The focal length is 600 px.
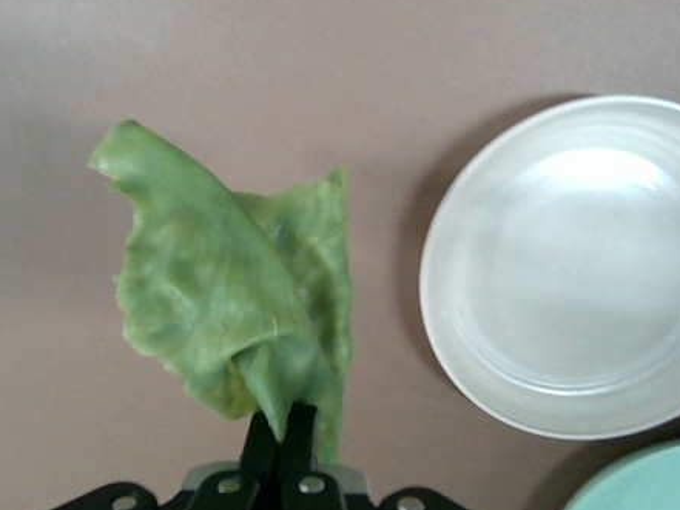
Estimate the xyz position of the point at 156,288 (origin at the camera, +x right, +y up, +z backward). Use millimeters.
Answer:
(-43, -8, -138)

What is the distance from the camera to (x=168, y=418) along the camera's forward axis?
381mm

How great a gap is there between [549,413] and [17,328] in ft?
1.071

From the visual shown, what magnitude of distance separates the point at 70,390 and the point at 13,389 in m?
0.037

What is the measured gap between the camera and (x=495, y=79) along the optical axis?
1.059 ft

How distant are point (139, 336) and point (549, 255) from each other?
0.264 m

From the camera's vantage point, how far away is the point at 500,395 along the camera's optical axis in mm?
357

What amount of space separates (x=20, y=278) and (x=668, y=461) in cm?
41.5

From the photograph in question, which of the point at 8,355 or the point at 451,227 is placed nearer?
the point at 451,227

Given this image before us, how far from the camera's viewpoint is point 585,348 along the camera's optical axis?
361 millimetres

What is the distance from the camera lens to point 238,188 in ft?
1.112

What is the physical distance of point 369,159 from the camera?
13.19 inches

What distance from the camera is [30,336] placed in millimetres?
364

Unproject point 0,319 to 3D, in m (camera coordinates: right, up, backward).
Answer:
(-0.208, -0.040, -0.360)

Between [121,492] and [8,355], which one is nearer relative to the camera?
[121,492]

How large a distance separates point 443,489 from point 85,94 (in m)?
0.328

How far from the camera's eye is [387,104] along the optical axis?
326 millimetres

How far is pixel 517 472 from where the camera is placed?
396 millimetres

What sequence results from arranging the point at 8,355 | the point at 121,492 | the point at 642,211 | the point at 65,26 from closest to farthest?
the point at 121,492 < the point at 65,26 < the point at 642,211 < the point at 8,355

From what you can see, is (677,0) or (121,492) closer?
(121,492)

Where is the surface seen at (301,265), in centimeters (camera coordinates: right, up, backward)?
(-1.0, -0.3, -14.9)

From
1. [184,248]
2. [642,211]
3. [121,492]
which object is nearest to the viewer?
[121,492]

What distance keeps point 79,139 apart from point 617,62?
0.981 ft
